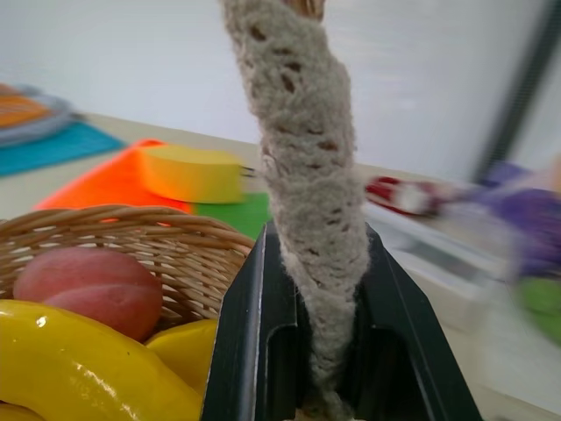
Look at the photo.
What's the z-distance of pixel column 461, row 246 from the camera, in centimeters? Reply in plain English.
Pixel column 461, row 246 has a depth from the camera of 32.4 centimeters.
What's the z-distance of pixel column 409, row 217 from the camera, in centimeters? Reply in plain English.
Pixel column 409, row 217 has a depth from the camera of 39.1 centimeters.
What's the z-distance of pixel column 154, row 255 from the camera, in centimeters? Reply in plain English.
Pixel column 154, row 255 has a depth from the camera of 20.6 centimeters.
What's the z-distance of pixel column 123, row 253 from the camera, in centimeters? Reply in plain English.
Pixel column 123, row 253 has a depth from the camera of 20.1 centimeters.
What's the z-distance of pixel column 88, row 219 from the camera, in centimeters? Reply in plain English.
Pixel column 88, row 219 has a depth from the camera of 19.8 centimeters.
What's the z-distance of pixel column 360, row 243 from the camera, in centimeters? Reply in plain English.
Pixel column 360, row 243 has a depth from the camera of 6.1 centimeters.
